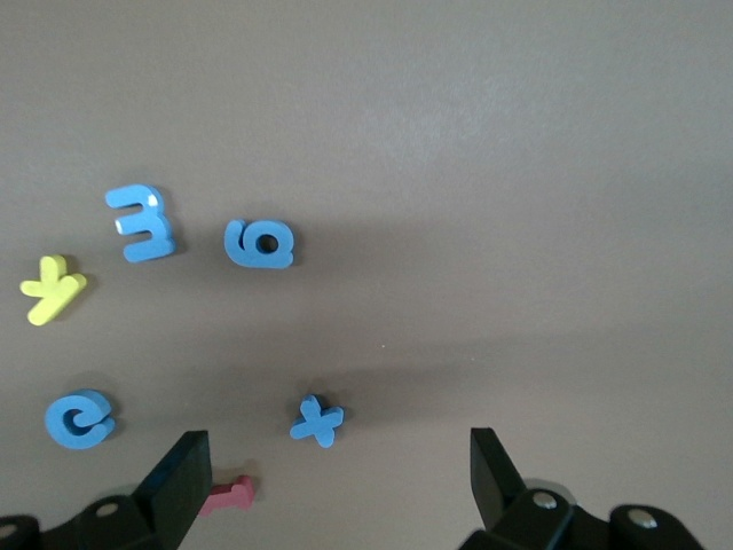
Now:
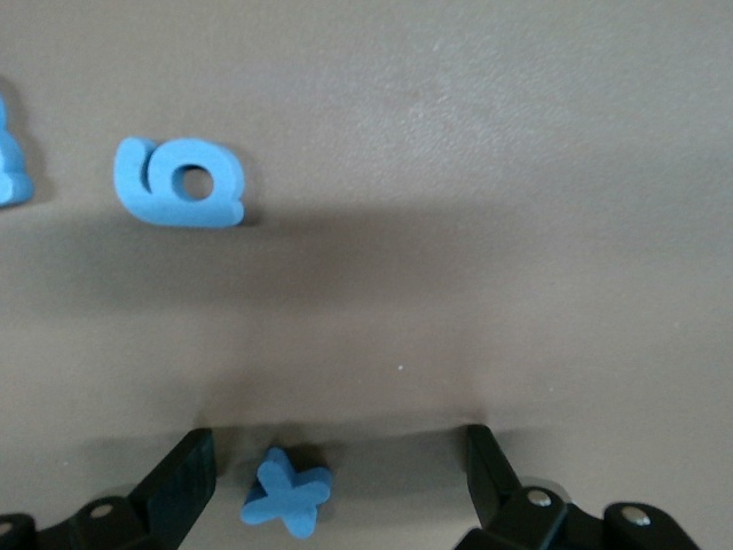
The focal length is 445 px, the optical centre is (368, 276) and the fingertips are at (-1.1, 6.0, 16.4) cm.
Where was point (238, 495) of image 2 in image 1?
[289, 422]
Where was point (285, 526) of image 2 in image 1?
[316, 440]
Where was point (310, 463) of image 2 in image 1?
[329, 404]
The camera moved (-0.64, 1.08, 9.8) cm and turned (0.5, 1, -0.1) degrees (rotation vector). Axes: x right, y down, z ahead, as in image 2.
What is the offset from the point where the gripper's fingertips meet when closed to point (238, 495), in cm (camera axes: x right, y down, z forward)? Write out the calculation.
Match in image 1: (289, 422)
Lens distortion: small
With the camera's turn undone = (289, 422) rotated by (-0.5, -1, 0.1) degrees = (280, 427)
Parallax in y = 427 - 495 = -68 px
Pixels from centre = 427 - 276 = 151 px
Depth = (focal length * move down - pixels from centre * move ahead) / parallax = (445 * 1.08 - 151 * 9.8) / (-68) = (480.6 - 1479.8) / (-68) = -999.2 / (-68) = 14.7 cm
Right of the camera = (x - centre x) * depth / focal length = (238 - 368) * 14.7 / 445 = -4.3 cm
Down from the camera = (y - centre y) * depth / focal length = (495 - 276) * 14.7 / 445 = 7.2 cm
Offset = (right, down, depth) - fingertips = (-4.3, 7.2, 14.7) - (-1.1, 6.0, 16.4) = (-3.2, 1.2, -1.7) cm
Between the fingers? maybe
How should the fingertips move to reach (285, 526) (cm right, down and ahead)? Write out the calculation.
Match in image 1: (316, 440)
Lens distortion: small
With the camera's turn undone = (316, 440) rotated by (-0.5, -1, 0.1) degrees = (308, 445)
Parallax in y = 445 - 526 = -81 px
Pixels from centre = 445 - 276 = 169 px
Depth = (focal length * move down - pixels from centre * move ahead) / parallax = (445 * 1.08 - 169 * 9.8) / (-81) = (480.6 - 1656.2) / (-81) = -1175.6 / (-81) = 14.5 cm
Right of the camera = (x - centre x) * depth / focal length = (285 - 368) * 14.5 / 445 = -2.7 cm
Down from the camera = (y - centre y) * depth / focal length = (526 - 276) * 14.5 / 445 = 8.1 cm
Offset = (right, down, depth) - fingertips = (-2.7, 8.1, 14.5) - (-1.1, 6.0, 16.4) = (-1.6, 2.1, -1.9) cm
Between the fingers? no
